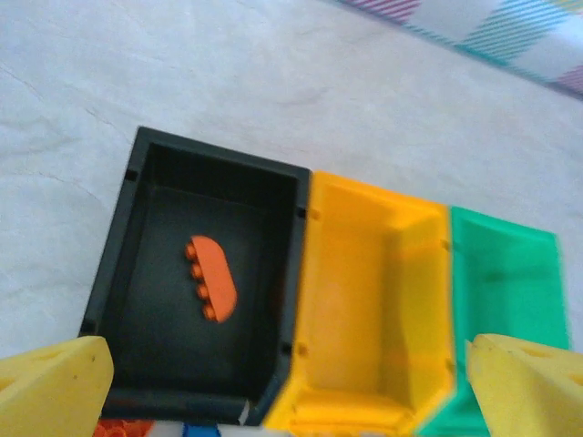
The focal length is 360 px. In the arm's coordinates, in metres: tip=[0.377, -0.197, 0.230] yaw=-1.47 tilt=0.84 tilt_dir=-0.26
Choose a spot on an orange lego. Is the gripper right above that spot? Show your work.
Orange lego: pixel (209, 270)
Where the gripper would land: (191, 343)
Error right in the picture ≈ 0.006 m
Error up in the picture ≈ 0.051 m
Picture right, in the arm's axes = (cos(yaw), sin(yaw)) = (cos(-1.47), sin(-1.47)) = (0.101, -0.995)
Picture up, in the arm's axes = (-sin(yaw), cos(yaw)) = (0.995, 0.101)
Move = error right × picture right + error up × picture up = 0.006 × (0.101, -0.995) + 0.051 × (0.995, 0.101) = (0.051, -0.001) m
New position = tip + move = (0.377, -0.197) + (0.051, -0.001) = (0.428, -0.198) m
Distance to move = √(0.051² + (-0.001)²) = 0.051 m
Lined up (within 0.02 m)? 0.051 ≥ 0.02, so no
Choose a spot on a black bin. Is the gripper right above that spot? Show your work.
Black bin: pixel (187, 368)
Where the gripper would land: (191, 343)
Error right in the picture ≈ -0.002 m
Error up in the picture ≈ -0.018 m
Picture right, in the arm's axes = (cos(yaw), sin(yaw)) = (cos(-1.47), sin(-1.47)) = (0.101, -0.995)
Picture up, in the arm's axes = (-sin(yaw), cos(yaw)) = (0.995, 0.101)
Move = error right × picture right + error up × picture up = -0.002 × (0.101, -0.995) + (-0.018) × (0.995, 0.101) = (-0.018, 0.000) m
New position = tip + move = (0.377, -0.197) + (-0.018, 0.000) = (0.359, -0.197) m
Distance to move = √((-0.018)² + 0.000²) = 0.018 m
Lined up (within 0.02 m)? 0.018 < 0.02, so yes
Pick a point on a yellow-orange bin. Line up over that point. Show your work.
Yellow-orange bin: pixel (373, 355)
Where the gripper would land: (191, 343)
Error right in the picture ≈ 0.159 m
Error up in the picture ≈ -0.012 m
Picture right, in the arm's axes = (cos(yaw), sin(yaw)) = (cos(-1.47), sin(-1.47)) = (0.101, -0.995)
Picture up, in the arm's axes = (-sin(yaw), cos(yaw)) = (0.995, 0.101)
Move = error right × picture right + error up × picture up = 0.159 × (0.101, -0.995) + (-0.012) × (0.995, 0.101) = (0.004, -0.159) m
New position = tip + move = (0.377, -0.197) + (0.004, -0.159) = (0.381, -0.356) m
Distance to move = √(0.004² + (-0.159)²) = 0.159 m
Lined up to begin with (within 0.02 m)? 0.159 ≥ 0.02, so no
